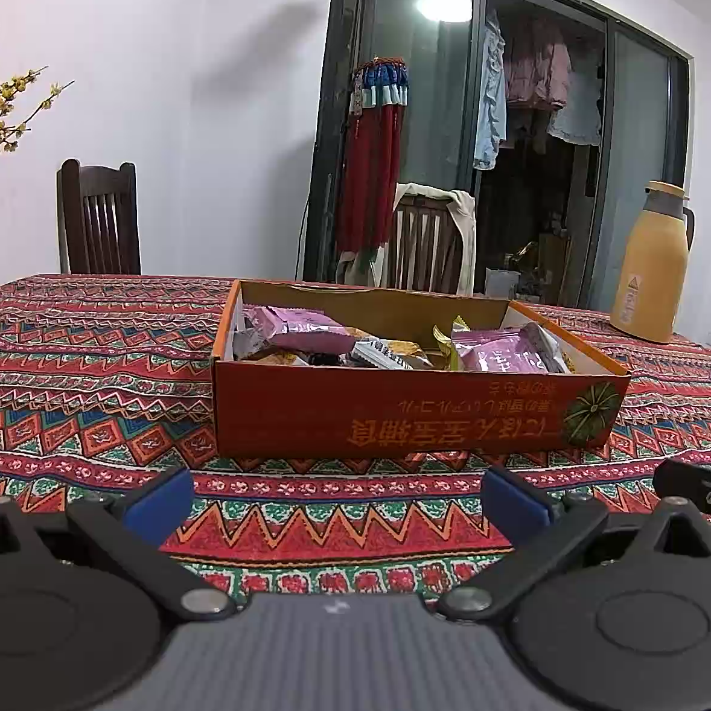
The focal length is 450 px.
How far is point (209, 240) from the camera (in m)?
1.937
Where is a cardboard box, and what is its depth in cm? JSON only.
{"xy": [269, 409], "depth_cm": 27.7}
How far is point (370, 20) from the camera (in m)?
1.760
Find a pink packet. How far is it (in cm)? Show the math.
Location: (285, 328)
Endpoints: (254, 326), (353, 335)
Apparent span = √((353 − 254)² + (335 − 326)²) = 99 px
Real span ≈ 7.7 cm
Distance = focal length × real span ÷ apparent span = 450 × 7.7 ÷ 99 = 35.0 cm
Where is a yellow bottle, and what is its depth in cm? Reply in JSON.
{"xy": [654, 262], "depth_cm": 67.9}
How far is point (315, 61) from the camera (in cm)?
172.3
